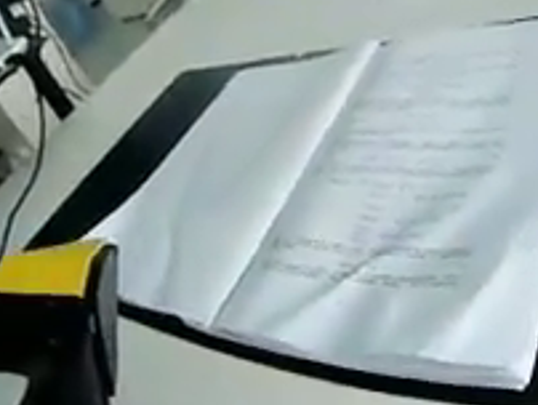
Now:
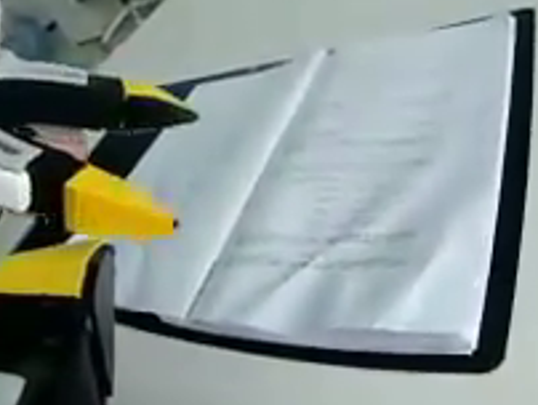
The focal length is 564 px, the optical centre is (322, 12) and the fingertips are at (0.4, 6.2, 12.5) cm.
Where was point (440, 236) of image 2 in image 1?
[497, 255]
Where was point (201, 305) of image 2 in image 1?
[229, 312]
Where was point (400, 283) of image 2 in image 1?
[451, 306]
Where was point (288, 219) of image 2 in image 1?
[330, 225]
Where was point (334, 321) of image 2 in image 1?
[376, 342]
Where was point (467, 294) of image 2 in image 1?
[523, 322]
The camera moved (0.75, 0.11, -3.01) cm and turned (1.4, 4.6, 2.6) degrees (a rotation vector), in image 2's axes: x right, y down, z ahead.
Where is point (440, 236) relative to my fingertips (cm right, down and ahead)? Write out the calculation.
Same point in image 1: (497, 255)
Lens distortion: too large to triangulate
Depth ~ 29.1 cm
Right of the camera ~ 6.6 cm
Down from the camera ~ 12.5 cm
From the fingertips = (right, down, depth) - fingertips = (6.6, 12.5, 29.1) - (0.4, 6.2, 12.5) = (6.2, 6.3, 16.6) cm
Would closing now pinch that exact spot? no
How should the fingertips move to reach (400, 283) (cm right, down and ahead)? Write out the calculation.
Same point in image 1: (451, 306)
Lens distortion: too large to triangulate
Depth ~ 27.0 cm
Right of the camera ~ 4.1 cm
Down from the camera ~ 14.3 cm
From the fingertips = (right, down, depth) - fingertips = (4.1, 14.3, 27.0) - (0.4, 6.2, 12.5) = (3.7, 8.1, 14.5) cm
Would closing now pinch that exact spot? no
